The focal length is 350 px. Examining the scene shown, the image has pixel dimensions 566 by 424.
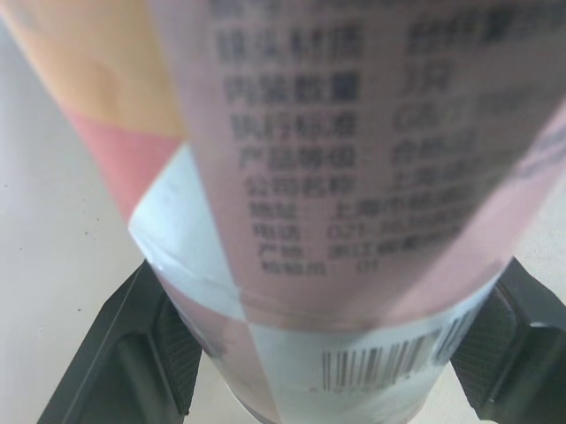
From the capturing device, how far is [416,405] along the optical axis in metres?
0.074

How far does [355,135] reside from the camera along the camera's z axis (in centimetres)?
3.8

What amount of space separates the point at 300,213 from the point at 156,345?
38mm

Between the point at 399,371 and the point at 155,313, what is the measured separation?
0.043m

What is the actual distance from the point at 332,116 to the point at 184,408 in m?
0.063

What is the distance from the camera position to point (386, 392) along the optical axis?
6.0cm

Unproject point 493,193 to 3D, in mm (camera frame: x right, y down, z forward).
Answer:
(29, -2, 47)

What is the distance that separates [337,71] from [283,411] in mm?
59

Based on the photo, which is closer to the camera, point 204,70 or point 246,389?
point 204,70

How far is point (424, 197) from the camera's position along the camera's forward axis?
4.3cm

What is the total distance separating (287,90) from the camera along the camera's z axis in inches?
1.44

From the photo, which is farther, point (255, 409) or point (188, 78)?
point (255, 409)

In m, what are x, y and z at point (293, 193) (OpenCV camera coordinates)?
(0.001, -0.002, 0.042)

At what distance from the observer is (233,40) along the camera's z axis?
0.114 feet

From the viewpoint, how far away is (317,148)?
0.039 m

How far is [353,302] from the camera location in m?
0.051

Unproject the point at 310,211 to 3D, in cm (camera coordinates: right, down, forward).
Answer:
(0.3, 0.0, 4.3)

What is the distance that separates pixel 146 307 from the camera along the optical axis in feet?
0.203

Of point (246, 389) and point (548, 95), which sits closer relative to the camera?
point (548, 95)

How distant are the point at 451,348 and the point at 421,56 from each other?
2.05 inches
